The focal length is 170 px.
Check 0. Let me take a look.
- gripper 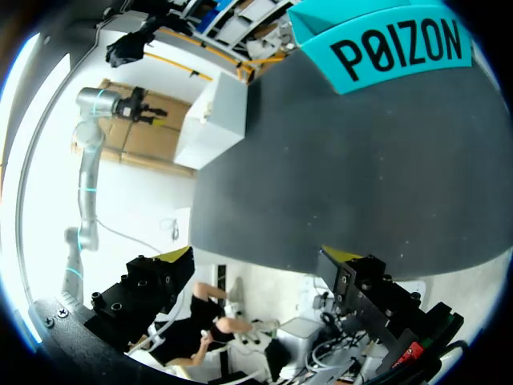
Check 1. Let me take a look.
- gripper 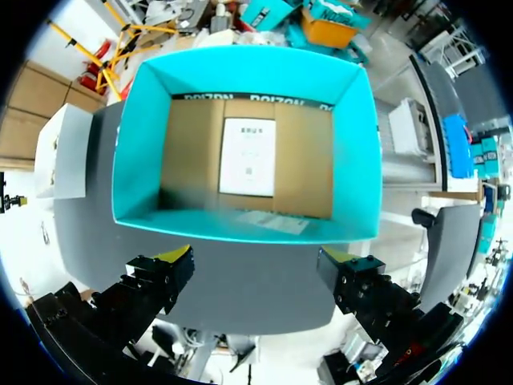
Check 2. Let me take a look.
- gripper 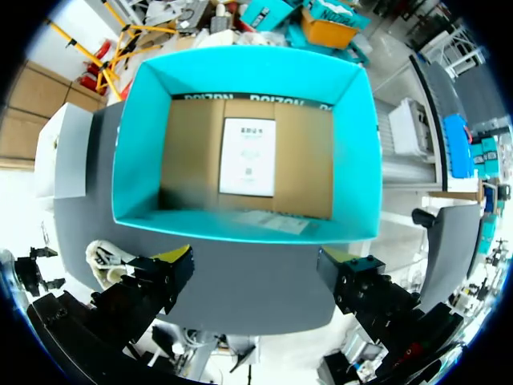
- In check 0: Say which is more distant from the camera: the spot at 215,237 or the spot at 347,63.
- the spot at 215,237
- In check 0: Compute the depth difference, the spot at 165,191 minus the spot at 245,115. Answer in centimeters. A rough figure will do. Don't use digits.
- eighty-five centimetres
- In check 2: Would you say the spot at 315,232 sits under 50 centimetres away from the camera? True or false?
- true
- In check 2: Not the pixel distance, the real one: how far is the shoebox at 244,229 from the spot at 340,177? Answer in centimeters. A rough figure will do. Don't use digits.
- twenty-two centimetres
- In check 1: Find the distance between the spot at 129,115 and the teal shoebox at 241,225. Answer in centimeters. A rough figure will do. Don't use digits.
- twenty-six centimetres
